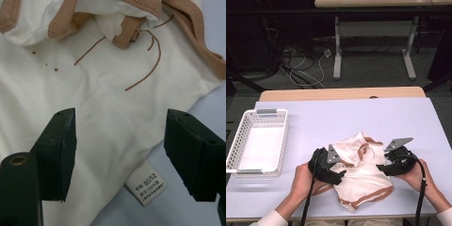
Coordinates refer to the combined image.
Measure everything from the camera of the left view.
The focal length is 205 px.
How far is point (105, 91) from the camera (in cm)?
14.7
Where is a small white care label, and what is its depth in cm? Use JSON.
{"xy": [148, 186], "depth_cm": 12.6}
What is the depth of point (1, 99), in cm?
14.4
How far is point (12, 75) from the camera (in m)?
0.150
